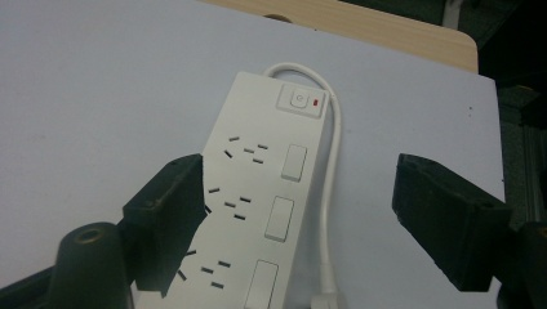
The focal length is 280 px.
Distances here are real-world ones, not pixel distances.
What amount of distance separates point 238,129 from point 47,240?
0.160 meters

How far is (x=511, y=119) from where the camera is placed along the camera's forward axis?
3.308ft

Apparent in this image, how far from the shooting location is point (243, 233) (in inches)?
7.25

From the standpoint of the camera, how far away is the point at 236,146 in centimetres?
21.4

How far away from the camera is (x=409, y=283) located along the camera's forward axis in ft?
0.648

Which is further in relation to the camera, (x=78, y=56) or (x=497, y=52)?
(x=497, y=52)

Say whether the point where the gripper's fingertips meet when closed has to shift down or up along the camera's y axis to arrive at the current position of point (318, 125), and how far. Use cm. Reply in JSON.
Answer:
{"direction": "up", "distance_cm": 3.2}

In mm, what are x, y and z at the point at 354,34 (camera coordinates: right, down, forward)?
(99, -147, 338)

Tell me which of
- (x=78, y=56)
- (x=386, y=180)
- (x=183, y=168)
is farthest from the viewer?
(x=78, y=56)

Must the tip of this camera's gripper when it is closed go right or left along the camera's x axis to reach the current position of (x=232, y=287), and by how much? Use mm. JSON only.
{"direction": "left", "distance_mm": 33}

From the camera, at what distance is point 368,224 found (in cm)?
21.5

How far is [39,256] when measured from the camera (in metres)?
0.195

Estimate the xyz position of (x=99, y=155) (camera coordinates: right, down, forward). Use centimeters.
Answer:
(-14.4, 0.0, 23.3)

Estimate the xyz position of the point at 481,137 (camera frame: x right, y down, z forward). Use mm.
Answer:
(193, -17, 256)

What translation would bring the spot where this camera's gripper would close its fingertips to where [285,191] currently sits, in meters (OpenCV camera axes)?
(0.000, 0.017, 0.086)

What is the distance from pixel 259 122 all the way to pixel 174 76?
11.2 cm

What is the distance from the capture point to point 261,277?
0.565ft

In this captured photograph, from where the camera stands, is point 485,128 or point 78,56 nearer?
point 485,128

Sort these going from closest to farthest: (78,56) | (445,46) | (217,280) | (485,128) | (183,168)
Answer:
(183,168) → (217,280) → (485,128) → (78,56) → (445,46)

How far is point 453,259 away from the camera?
7.3 centimetres

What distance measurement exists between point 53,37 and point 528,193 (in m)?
1.216

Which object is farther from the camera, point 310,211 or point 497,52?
point 497,52

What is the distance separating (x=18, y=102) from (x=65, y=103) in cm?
4.1

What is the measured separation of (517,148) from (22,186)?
4.176 feet

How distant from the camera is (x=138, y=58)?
0.929ft

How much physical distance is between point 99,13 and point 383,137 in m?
0.332

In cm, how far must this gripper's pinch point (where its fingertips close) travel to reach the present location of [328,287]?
9.6
